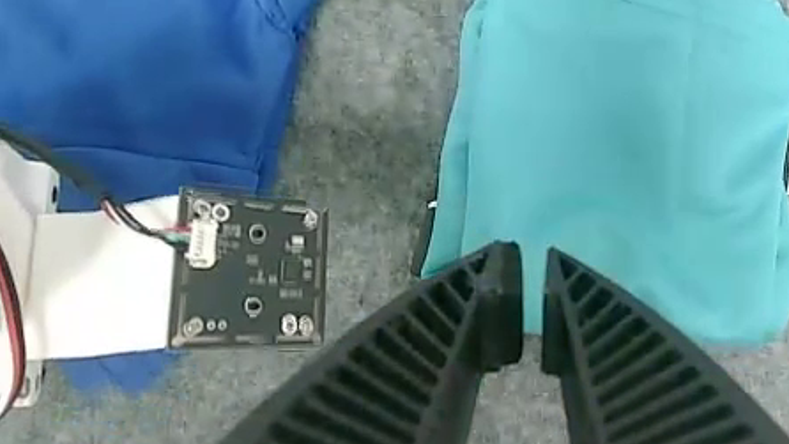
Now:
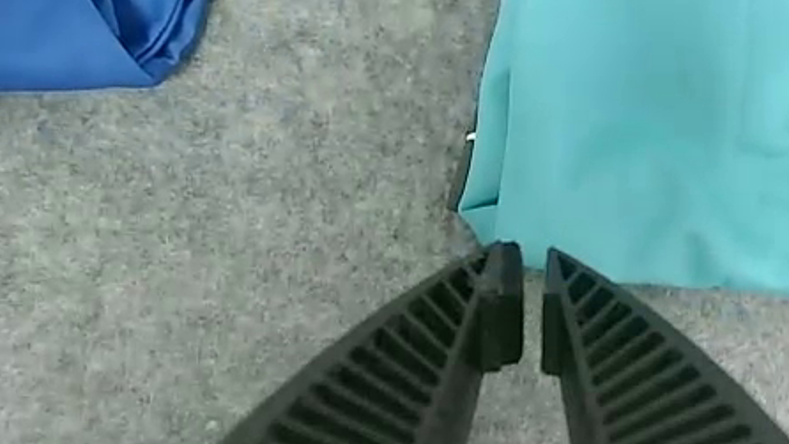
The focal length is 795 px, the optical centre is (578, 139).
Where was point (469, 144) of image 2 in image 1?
[431, 211]
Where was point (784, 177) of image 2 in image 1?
[725, 234]
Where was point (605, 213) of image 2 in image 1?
hidden
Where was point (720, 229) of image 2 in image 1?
[669, 283]
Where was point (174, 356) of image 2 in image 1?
[143, 426]
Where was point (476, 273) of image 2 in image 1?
on the gripper
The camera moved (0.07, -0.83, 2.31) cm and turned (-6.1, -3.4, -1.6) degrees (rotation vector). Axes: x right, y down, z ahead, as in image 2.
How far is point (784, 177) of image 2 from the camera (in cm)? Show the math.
Same point in image 1: (725, 234)
Lens distortion: small
With the camera's turn undone = (725, 234) rotated by (6.1, 3.4, 1.6) degrees = (772, 154)
Parallax in y = 154 - 177 = -23 px
Pixels from centre = 154 - 139 = 15 px
Depth = (focal length × move down - pixels from centre × move ahead) / parallax = (795 × (-0.83) - 15 × 2.31) / (-23) = (-659.85 - 34.65) / (-23) = -694.5 / (-23) = 30.2 cm
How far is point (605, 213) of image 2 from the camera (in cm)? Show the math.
Same point in image 1: hidden, so can't triangulate
Estimated depth ≈ 28.9 cm
